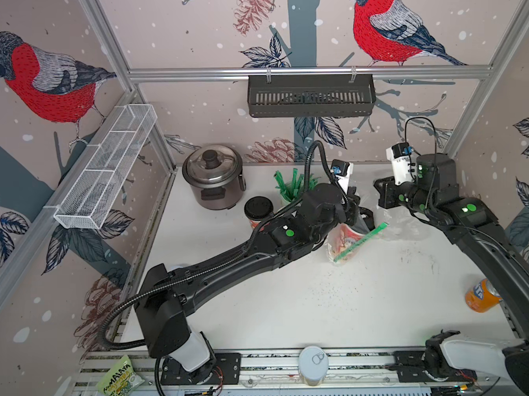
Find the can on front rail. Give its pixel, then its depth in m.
(313, 361), 0.712 m
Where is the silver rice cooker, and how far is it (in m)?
(214, 177), 0.938 m
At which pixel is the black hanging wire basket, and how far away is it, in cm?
(316, 95), 108.1 cm
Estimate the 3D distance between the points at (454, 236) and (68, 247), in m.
0.892
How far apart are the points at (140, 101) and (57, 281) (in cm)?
62.3
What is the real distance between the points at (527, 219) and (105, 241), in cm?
122.9
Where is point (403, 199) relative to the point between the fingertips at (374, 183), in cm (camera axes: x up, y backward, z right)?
-3.7, 12.1, 2.9
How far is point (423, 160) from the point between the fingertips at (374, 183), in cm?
20.3
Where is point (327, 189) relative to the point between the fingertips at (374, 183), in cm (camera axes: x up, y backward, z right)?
-1.4, 21.0, -14.9
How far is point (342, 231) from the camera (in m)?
0.777
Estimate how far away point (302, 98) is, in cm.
107.3
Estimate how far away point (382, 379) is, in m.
0.741
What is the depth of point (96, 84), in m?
0.842
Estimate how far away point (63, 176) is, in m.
0.711
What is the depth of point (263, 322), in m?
0.846
